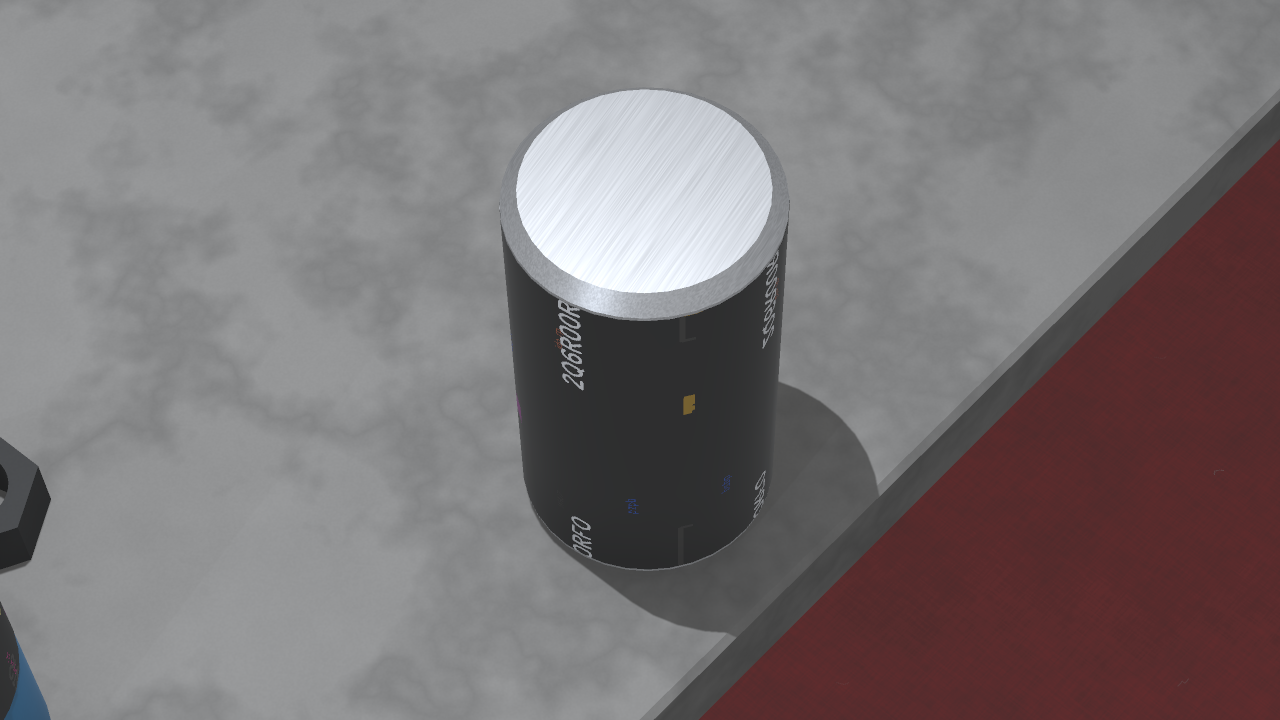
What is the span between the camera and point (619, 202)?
0.580m

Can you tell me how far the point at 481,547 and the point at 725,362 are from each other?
0.111 metres

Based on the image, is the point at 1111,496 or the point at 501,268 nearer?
the point at 501,268

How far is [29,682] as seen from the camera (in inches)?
24.39

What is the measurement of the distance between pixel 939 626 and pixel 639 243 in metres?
1.074

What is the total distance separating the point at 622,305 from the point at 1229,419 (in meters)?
1.197

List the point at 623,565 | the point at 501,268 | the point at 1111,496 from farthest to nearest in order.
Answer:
the point at 1111,496 > the point at 501,268 > the point at 623,565

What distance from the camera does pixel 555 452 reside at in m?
0.630

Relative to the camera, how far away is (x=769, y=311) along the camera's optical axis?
0.593 m

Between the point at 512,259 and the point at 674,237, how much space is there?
0.122 feet

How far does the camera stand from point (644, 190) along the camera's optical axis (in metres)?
0.582

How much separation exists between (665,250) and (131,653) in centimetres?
18.6

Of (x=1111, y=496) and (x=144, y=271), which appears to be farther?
(x=1111, y=496)

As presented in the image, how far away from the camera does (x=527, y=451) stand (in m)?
0.651

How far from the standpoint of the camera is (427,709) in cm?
64.5

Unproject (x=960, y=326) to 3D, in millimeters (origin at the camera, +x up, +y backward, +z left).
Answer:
(9, -708, -88)

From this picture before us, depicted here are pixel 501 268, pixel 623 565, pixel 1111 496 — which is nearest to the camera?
pixel 623 565

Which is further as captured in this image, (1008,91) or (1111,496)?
(1111,496)

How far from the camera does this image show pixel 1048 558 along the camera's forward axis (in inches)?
64.55

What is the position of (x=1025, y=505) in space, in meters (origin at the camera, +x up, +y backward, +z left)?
(-0.094, -1.661, -0.249)

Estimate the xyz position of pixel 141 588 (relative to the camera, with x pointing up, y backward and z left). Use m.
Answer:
(-0.059, -0.665, 0.129)

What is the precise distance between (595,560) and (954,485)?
1.030 metres

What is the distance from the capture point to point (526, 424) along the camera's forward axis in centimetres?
63.9
